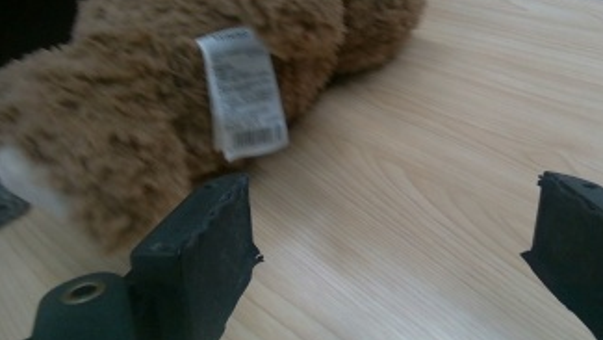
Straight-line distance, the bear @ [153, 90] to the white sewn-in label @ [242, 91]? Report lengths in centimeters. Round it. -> ~4 centimeters
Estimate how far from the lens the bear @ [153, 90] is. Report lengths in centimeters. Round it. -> The bear @ [153, 90] sits about 20 centimeters away.
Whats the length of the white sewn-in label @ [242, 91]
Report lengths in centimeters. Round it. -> That's around 7 centimeters.
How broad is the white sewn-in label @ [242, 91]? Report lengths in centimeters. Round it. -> Something like 4 centimeters.
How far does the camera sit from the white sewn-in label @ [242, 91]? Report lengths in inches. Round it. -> Somewhere near 8 inches.
